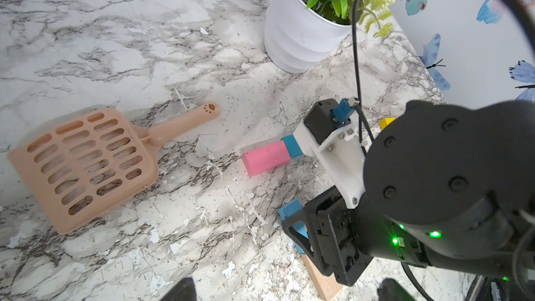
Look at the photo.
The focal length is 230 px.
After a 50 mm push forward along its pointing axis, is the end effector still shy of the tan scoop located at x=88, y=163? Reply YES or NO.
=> YES
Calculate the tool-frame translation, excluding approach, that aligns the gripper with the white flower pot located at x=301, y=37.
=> The gripper should go 0.8 in to the right and 3.4 in up.
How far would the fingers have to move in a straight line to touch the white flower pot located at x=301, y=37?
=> roughly 11.4 in
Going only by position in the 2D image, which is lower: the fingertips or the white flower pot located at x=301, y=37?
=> In the 2D image, the fingertips appear lower than the white flower pot located at x=301, y=37.
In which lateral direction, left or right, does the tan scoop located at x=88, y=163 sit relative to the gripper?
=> Confirmed: left.
